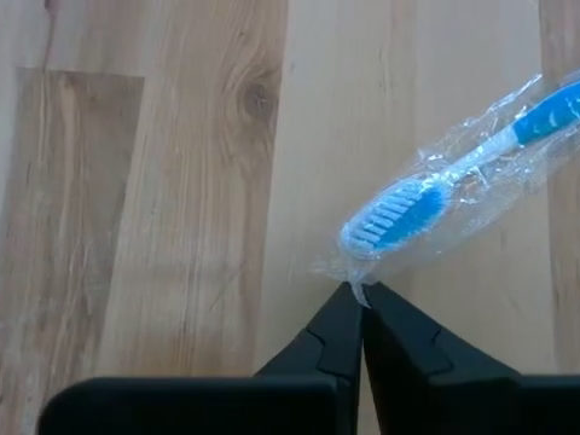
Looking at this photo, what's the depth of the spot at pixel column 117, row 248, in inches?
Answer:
4.8 inches
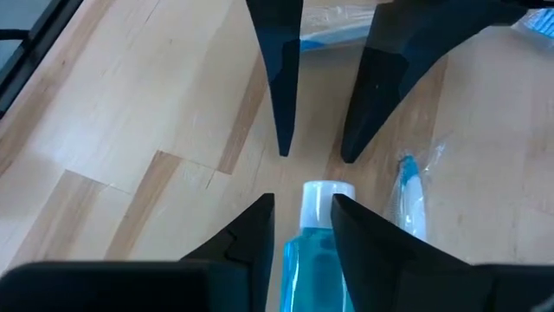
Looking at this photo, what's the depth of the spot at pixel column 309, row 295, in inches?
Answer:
4.1 inches
